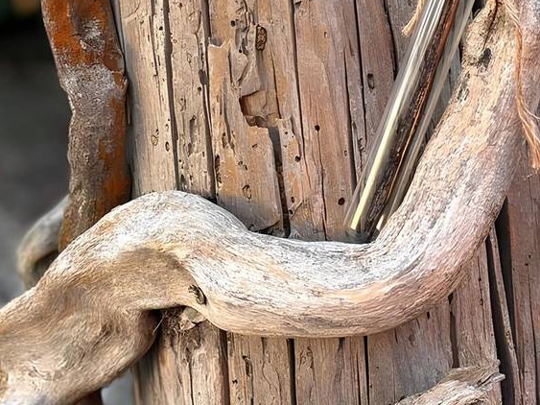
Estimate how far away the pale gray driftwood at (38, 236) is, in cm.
133.1
